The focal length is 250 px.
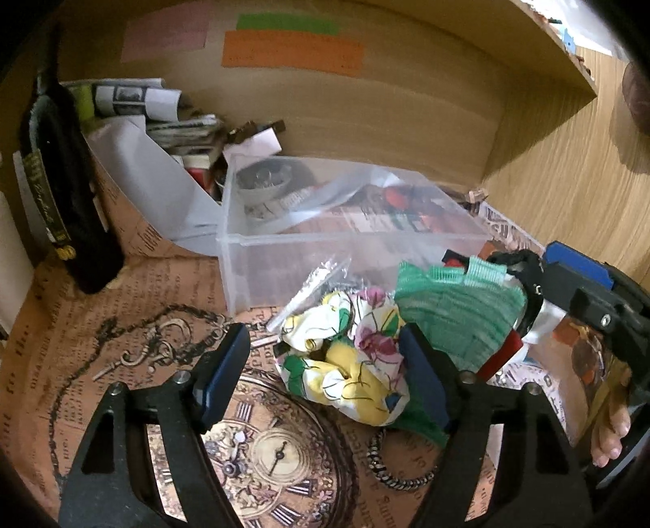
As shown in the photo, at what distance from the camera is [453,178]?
0.45 metres

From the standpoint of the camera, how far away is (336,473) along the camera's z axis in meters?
0.10

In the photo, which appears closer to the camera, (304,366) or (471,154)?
(304,366)

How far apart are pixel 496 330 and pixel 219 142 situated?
0.33 m

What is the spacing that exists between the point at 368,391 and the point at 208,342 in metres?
0.12

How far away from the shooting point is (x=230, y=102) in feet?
0.96

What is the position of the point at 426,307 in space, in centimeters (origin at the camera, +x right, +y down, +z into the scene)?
(5.5, 2.4, 12.6)

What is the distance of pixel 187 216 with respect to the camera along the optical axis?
250 millimetres

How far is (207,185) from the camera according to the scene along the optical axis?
0.890ft

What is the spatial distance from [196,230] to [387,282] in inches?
8.27

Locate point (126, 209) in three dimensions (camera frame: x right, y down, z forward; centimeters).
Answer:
(-18.0, -4.9, 16.9)

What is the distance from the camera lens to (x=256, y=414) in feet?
0.42

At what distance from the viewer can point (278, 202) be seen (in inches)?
12.25

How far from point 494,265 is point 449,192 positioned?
0.40 meters

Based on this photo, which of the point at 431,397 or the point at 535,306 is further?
the point at 535,306

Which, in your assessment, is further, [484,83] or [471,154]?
[471,154]

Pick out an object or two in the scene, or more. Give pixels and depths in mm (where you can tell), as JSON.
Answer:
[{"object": "floral cloth", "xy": [349, 358], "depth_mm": 124}, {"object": "dark bottle", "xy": [61, 195]}, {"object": "beaded bracelet", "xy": [398, 475]}, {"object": "clear plastic box", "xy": [325, 244]}]

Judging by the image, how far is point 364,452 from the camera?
0.12 m
